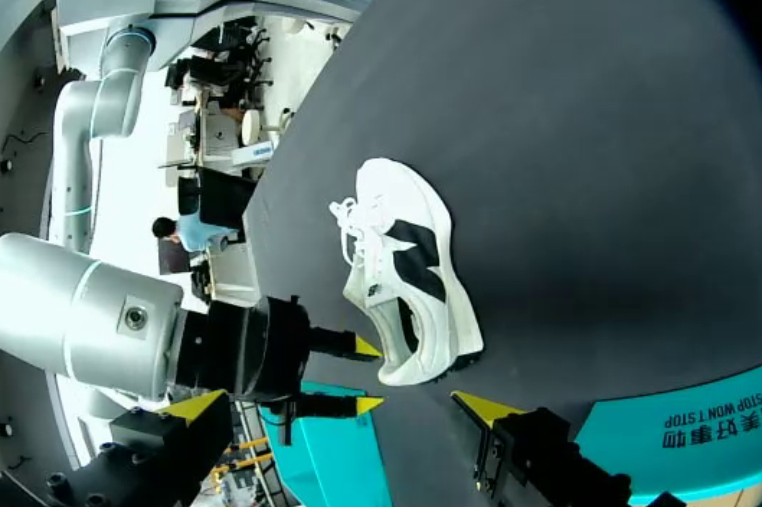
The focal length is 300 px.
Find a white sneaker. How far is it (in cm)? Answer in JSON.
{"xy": [402, 283], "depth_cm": 30.6}
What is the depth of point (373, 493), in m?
0.507
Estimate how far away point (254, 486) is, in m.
2.451
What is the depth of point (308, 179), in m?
0.643
